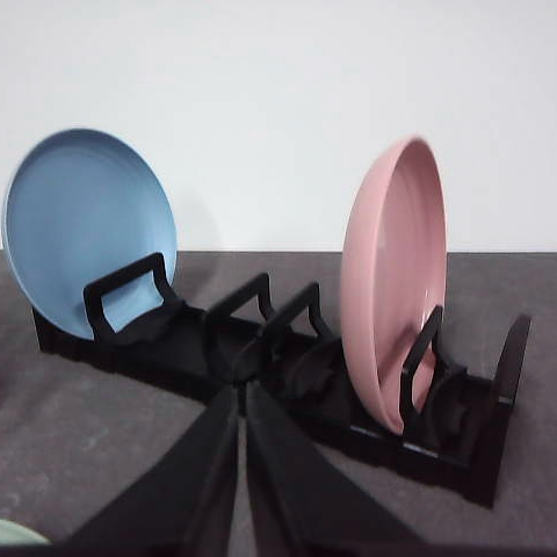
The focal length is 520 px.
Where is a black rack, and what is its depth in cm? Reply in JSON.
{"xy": [181, 348], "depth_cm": 49.7}
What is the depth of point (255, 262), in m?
0.719
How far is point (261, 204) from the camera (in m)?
0.739
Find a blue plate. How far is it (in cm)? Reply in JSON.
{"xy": [86, 208], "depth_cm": 51.3}
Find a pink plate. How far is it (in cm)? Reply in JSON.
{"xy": [393, 266], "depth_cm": 40.6}
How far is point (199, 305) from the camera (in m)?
0.597
